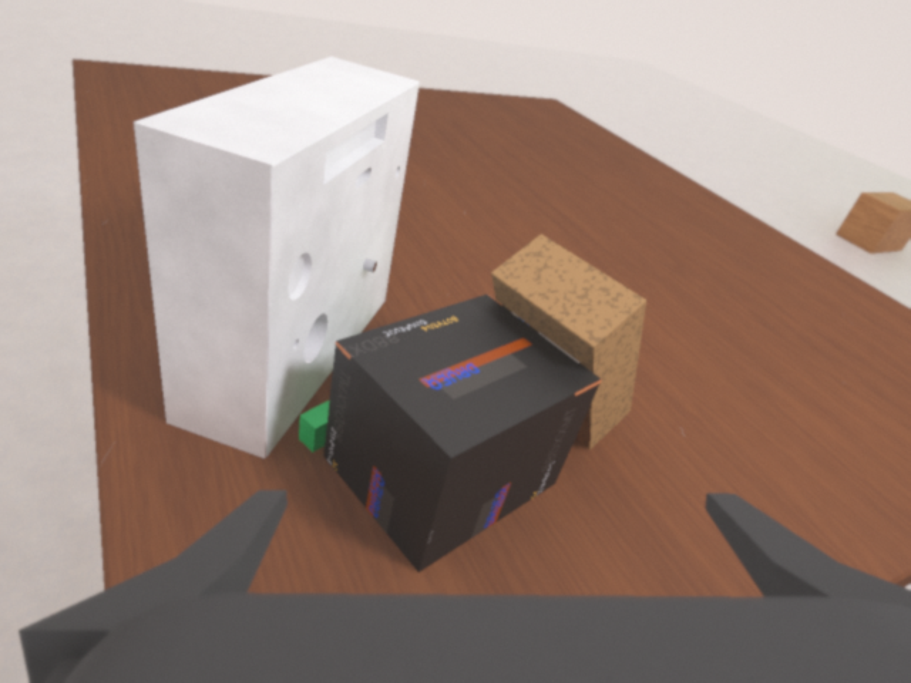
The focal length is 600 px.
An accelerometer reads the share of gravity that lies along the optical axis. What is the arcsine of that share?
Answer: about 35°
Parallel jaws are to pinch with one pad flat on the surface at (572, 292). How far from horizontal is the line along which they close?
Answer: about 63°
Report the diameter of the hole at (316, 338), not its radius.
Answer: about 0.03 meters
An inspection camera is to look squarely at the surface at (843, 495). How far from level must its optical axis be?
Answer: about 90°
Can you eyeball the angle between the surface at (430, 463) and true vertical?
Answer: about 0°
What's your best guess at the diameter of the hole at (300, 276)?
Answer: about 0.02 meters
